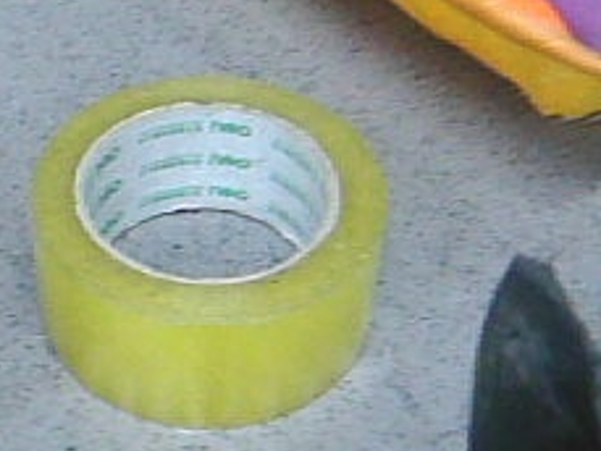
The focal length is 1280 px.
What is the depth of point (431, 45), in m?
0.528
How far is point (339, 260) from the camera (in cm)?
37.4
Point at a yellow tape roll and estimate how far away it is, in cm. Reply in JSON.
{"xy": [179, 350], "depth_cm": 36.5}
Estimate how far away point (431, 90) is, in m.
0.506
